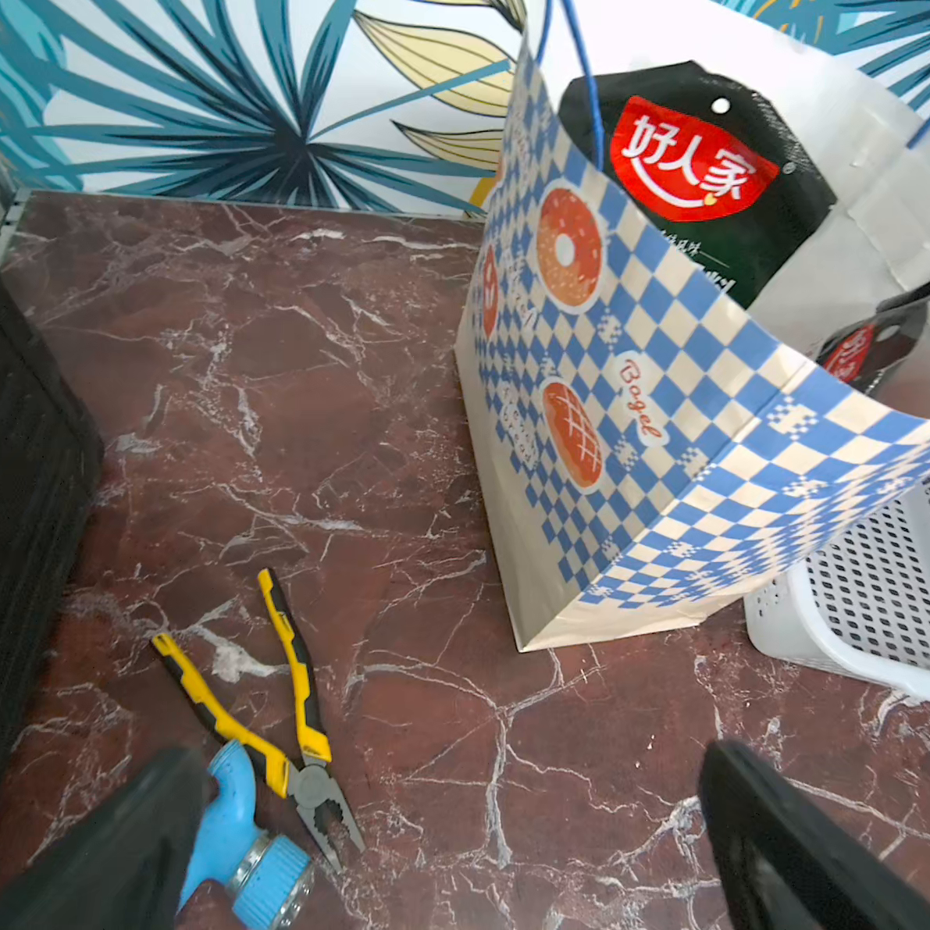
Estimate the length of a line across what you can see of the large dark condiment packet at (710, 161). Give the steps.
Real size: about 15.6 cm
Edge pixels: (622, 73), (797, 248)
Size in the image = sqrt((797 - 622)^2 + (248 - 73)^2) = 247 px
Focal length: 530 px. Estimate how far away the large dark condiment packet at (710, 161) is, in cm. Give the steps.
Depth = focal length * real size / size in the image = 530 * 15.6 / 247 = 33.5 cm
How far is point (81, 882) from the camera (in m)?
0.065
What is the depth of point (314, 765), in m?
0.310
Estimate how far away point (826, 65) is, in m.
0.312
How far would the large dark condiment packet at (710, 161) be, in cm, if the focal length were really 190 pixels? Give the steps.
Depth = focal length * real size / size in the image = 190 * 15.6 / 247 = 12.0 cm
